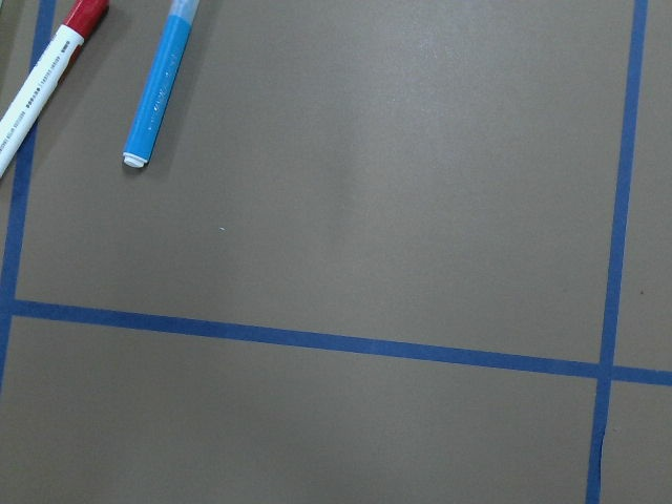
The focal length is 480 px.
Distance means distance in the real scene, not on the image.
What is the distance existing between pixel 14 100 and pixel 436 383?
1.053ft

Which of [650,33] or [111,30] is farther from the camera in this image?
[650,33]

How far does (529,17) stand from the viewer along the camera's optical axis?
0.338 metres

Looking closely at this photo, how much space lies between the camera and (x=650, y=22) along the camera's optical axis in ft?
1.132

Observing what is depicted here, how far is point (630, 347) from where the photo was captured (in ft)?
1.094

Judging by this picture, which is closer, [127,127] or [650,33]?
[127,127]

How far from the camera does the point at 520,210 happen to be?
1.087 ft

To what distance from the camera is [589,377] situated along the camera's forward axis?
0.330m

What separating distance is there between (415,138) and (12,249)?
0.882 feet

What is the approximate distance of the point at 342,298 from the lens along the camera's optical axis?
1.046ft

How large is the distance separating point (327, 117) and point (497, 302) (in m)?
0.169

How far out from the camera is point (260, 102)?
32.0 cm

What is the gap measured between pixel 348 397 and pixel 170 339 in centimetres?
12.0

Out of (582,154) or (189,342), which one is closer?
(189,342)

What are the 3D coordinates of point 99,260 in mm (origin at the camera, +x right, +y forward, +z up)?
(-150, 307, -7)

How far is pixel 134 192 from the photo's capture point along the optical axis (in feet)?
1.019

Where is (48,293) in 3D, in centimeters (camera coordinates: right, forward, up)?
(-18.1, 30.4, -2.7)

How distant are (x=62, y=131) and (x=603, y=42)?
1.221 feet

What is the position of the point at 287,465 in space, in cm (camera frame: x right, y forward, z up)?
(-3.2, 31.1, -13.9)

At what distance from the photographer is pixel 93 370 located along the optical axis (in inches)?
11.98

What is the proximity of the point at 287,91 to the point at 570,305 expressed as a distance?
24.0 centimetres
